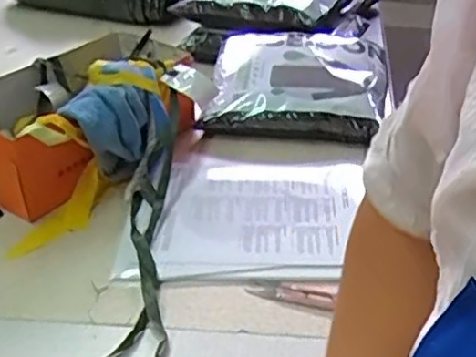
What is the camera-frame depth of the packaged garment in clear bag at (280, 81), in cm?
110.7
